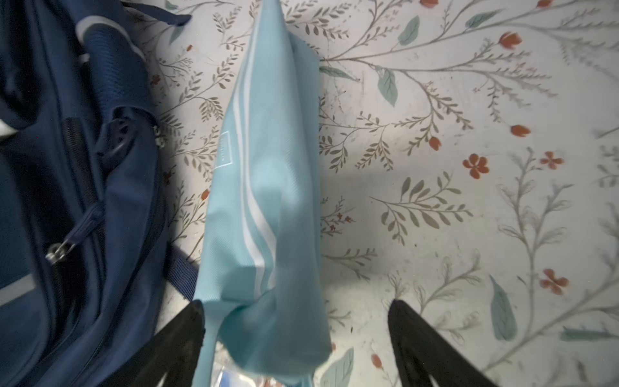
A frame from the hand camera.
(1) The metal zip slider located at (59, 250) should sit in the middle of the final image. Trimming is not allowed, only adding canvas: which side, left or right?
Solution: left
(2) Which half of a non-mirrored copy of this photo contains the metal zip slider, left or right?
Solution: left
